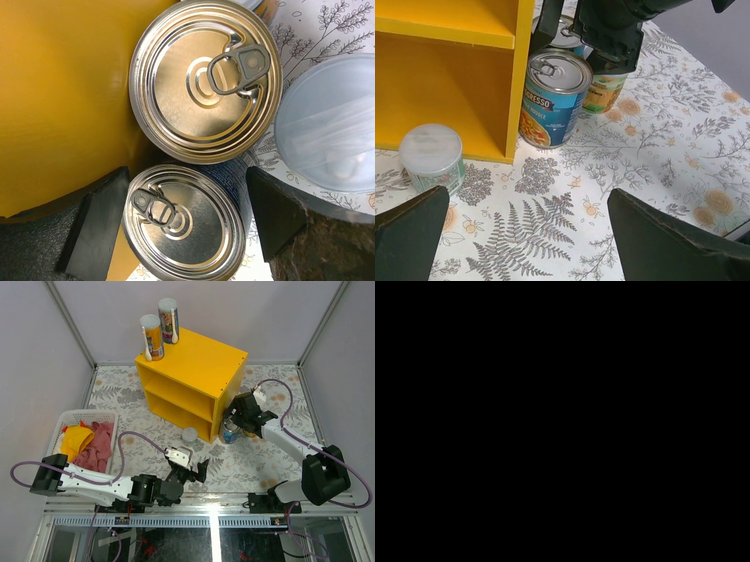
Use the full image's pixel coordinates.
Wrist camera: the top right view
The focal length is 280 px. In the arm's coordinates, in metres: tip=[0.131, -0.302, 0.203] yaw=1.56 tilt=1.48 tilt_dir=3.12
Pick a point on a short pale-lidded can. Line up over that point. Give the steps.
Short pale-lidded can: at (431, 157)
Spot straight below the gripper: (500, 277)
Offset right in the picture ~ -0.085 m
Offset up in the picture ~ 0.106 m
Picture right, in the arm's axes = (cos(yaw), sin(yaw)) = (cos(1.56), sin(1.56)) = (0.011, 1.000)
Picture up, in the arm's axes = (-sin(yaw), cos(yaw)) = (-1.000, 0.011)
Move = offset right * picture right + offset up * picture up = -0.085 * (0.011, 1.000) + 0.106 * (-1.000, 0.011) = (-0.107, -0.084) m
Target = tip + move = (0.131, -0.302) + (-0.107, -0.084) = (0.024, -0.386) m
Length of the move = sqrt((-0.107)**2 + (-0.084)**2) = 0.136 m
Lined up already (within 0.02 m)? 0.136 >= 0.02, so no
